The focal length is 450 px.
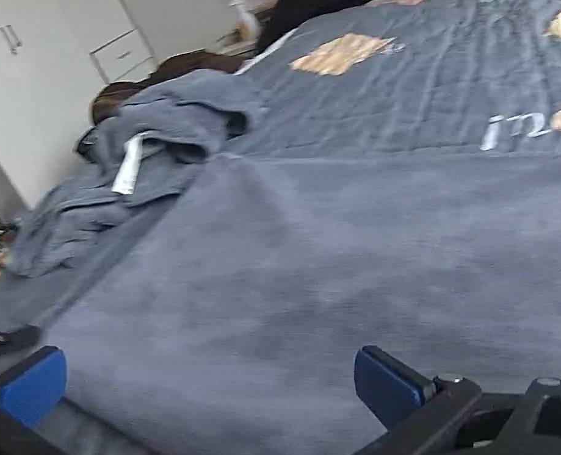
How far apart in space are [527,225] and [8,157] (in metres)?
2.003

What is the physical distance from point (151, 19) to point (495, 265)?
2.445 m

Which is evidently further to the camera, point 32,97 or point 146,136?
point 32,97

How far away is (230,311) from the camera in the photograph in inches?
12.94

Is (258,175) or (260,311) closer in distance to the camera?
(260,311)

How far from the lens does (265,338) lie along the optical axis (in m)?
0.295

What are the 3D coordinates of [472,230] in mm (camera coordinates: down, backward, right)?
(1, -304, 138)

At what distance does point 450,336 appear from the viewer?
0.781 ft

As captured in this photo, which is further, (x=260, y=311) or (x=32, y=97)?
(x=32, y=97)

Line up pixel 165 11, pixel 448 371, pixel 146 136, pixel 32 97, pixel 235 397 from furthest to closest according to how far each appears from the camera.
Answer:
1. pixel 165 11
2. pixel 32 97
3. pixel 146 136
4. pixel 235 397
5. pixel 448 371

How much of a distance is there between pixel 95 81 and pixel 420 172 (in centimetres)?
213.5

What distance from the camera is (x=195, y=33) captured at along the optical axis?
220.6 cm

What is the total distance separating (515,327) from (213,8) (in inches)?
87.17

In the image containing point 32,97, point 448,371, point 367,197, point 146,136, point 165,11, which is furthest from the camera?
point 165,11

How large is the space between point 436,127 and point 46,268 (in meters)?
0.523

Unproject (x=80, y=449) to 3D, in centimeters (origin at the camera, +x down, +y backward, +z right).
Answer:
(16.5, -28.3, -14.3)

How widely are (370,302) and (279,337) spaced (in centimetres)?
6.3

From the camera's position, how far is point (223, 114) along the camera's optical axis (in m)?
0.640

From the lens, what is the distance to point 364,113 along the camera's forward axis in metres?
0.599

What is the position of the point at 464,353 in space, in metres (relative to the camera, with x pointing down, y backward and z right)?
(0.066, -0.225, 0.101)

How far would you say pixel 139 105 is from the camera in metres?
0.616

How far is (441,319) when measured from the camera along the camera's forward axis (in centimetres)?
25.0

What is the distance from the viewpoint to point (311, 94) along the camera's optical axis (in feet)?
2.393
